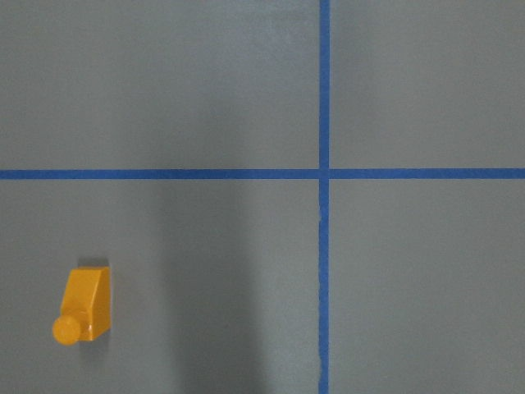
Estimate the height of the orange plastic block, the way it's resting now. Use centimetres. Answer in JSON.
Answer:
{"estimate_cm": 5.4}
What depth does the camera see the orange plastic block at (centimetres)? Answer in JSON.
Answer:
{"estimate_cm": 35.1}
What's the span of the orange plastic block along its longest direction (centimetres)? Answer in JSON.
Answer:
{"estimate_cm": 6.7}
